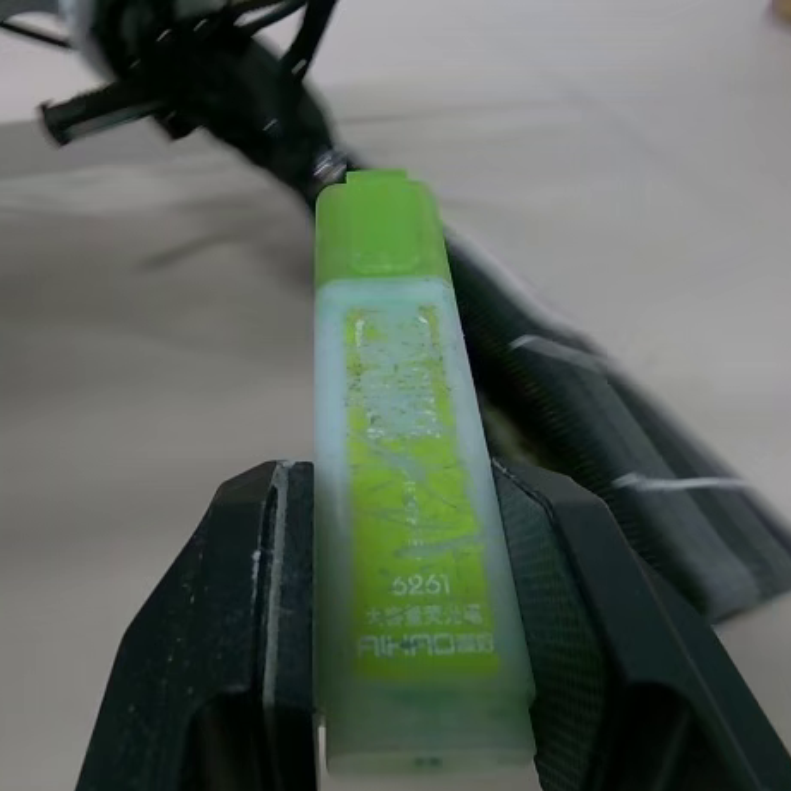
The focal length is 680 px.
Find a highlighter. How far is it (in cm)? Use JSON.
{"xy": [400, 500], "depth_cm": 8.4}
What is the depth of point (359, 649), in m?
0.073
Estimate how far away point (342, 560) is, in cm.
7.9
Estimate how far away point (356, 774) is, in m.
0.070
